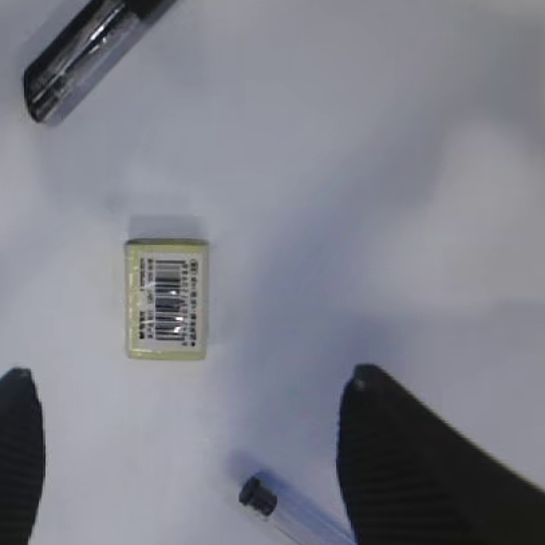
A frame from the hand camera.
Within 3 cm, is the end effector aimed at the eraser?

yes

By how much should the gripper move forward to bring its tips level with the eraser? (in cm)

5.3 cm

